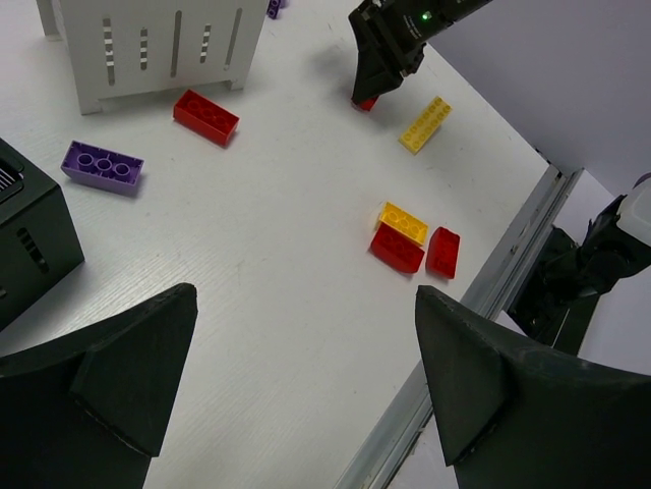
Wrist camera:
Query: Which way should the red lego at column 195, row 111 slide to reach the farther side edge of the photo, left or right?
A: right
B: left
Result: A
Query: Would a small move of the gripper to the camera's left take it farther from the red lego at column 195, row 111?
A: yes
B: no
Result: B
